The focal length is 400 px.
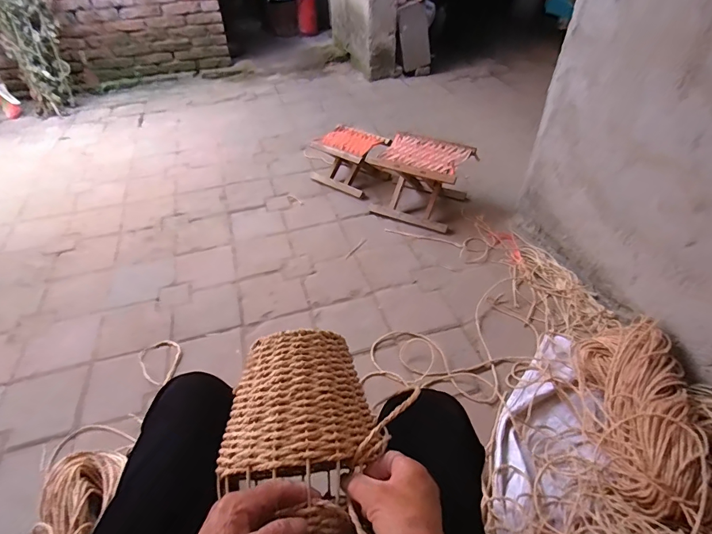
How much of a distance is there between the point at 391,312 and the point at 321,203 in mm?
631

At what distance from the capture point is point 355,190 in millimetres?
1701

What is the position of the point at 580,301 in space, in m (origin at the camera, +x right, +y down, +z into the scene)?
(0.692, 0.108, 1.235)

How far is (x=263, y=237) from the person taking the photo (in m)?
1.506

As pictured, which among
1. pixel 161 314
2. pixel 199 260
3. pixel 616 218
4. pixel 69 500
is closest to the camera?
pixel 69 500

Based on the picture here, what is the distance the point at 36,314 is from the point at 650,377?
1.733 m

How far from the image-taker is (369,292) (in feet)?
4.171

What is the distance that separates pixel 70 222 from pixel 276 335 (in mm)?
1495

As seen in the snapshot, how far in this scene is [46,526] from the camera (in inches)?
28.66

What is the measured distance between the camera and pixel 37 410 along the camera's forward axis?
100.3cm

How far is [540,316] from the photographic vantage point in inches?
47.69

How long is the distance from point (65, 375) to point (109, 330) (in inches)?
6.69

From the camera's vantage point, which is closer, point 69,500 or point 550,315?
point 69,500

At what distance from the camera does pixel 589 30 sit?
105.0 cm

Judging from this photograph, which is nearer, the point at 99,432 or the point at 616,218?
the point at 99,432

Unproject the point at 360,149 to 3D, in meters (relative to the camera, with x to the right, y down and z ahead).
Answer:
(0.020, -0.479, 1.636)

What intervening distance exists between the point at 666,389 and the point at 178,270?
1.430m

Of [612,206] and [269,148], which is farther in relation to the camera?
[269,148]

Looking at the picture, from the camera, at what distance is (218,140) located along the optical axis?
2.115m

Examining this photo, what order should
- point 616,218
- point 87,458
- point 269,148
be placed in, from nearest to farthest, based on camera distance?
point 87,458, point 616,218, point 269,148

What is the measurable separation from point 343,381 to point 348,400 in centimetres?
2.1

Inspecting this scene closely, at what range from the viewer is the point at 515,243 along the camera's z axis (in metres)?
1.464

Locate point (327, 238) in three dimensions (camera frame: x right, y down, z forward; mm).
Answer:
(-104, -104, 1466)
